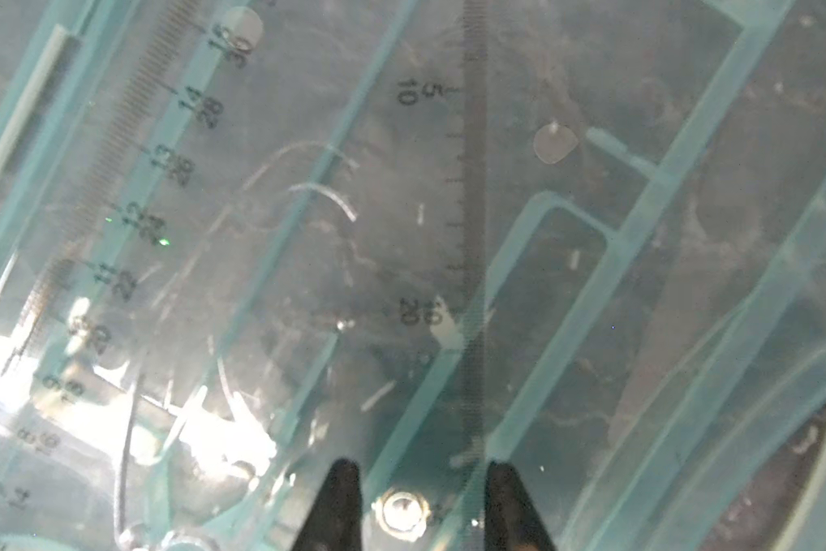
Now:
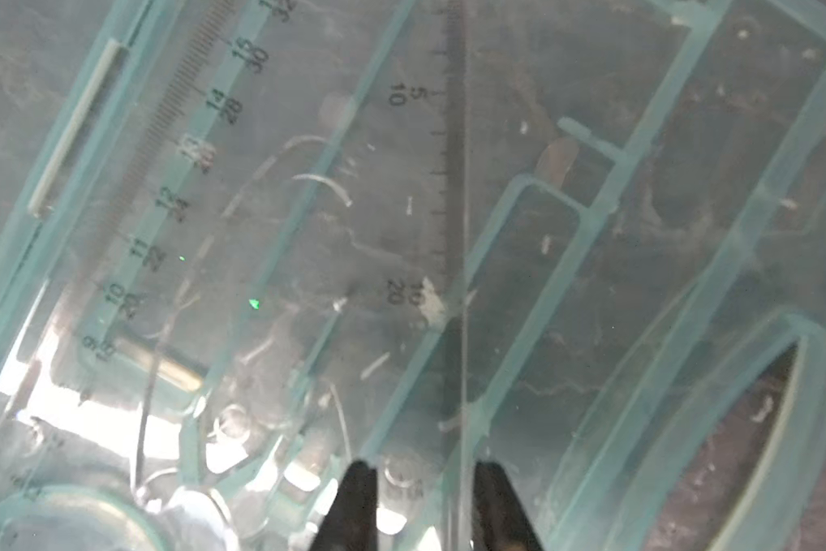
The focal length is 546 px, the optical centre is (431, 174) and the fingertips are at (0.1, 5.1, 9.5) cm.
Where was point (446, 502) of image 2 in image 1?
[457, 544]
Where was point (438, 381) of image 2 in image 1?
[450, 410]
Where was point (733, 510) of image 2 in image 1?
[771, 547]
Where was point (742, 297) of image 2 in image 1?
[794, 322]
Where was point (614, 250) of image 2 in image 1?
[652, 266]
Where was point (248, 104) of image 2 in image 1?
[230, 102]
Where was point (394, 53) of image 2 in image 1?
[405, 39]
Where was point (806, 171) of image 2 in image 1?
out of view
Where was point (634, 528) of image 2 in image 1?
out of view
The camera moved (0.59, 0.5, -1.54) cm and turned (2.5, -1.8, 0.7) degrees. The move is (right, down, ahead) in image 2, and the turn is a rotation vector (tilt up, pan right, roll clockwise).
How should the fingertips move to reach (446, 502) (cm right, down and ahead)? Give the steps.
Same point in image 1: (457, 544)
Lens distortion: small
Corrected for the turn = (457, 544) rotated by (-2.5, 1.8, -0.7) degrees = (480, 580)
Disparity in y = 580 − 502 = 78 px
Pixels from centre = 580 − 174 = 406 px
Depth = (focal length × move down − pixels from centre × move ahead) ÷ disparity = (546 × 0.5 − 406 × (-1.54)) ÷ 78 = (273 − (-625.24)) ÷ 78 = 898.24 ÷ 78 = 11.5 cm
Right of the camera ≈ 0.3 cm
Down from the camera ≈ 6.4 cm
Offset = (right, down, depth) − fingertips = (0.3, 6.4, 11.5) − (0.1, 5.1, 9.5) = (0.2, 1.3, 2.0) cm
If I closed now, would that point be between the fingertips? no
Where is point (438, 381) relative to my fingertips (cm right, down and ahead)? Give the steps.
Same point in image 1: (450, 410)
Lens distortion: small
Corrected for the turn = (450, 410) rotated by (-2.5, 1.8, -0.7) degrees = (471, 439)
Disparity in y = 439 − 381 = 58 px
Pixels from centre = 439 − 174 = 265 px
Depth = (focal length × move down − pixels from centre × move ahead) ÷ disparity = (546 × 0.5 − 265 × (-1.54)) ÷ 58 = (273 − (-408.1)) ÷ 58 = 681.1 ÷ 58 = 11.7 cm
Right of the camera ≈ 0.1 cm
Down from the camera ≈ 4.1 cm
Offset = (right, down, depth) − fingertips = (0.1, 4.1, 11.7) − (0.1, 5.1, 9.5) = (0.0, -1.0, 2.2) cm
If I closed now, would that point be between the fingertips? no
